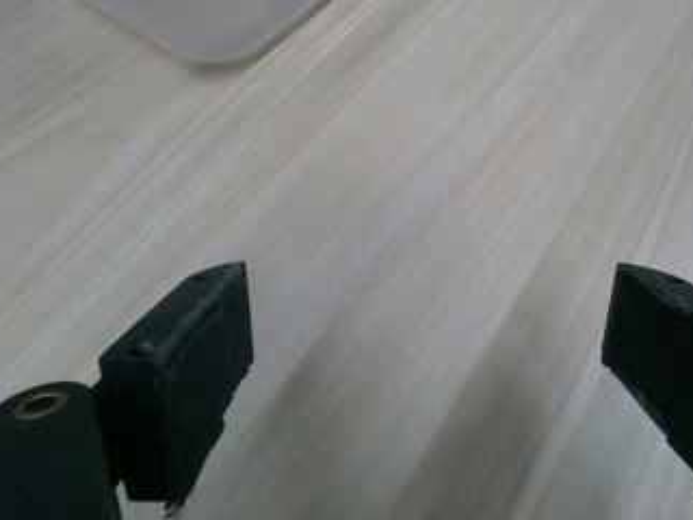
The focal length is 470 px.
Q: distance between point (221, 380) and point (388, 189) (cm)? 8.3cm
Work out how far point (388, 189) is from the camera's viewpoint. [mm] 146mm
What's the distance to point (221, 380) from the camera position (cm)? 8.5cm
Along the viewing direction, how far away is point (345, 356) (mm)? 124mm
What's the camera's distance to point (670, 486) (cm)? 10.5cm
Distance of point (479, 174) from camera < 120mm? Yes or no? No
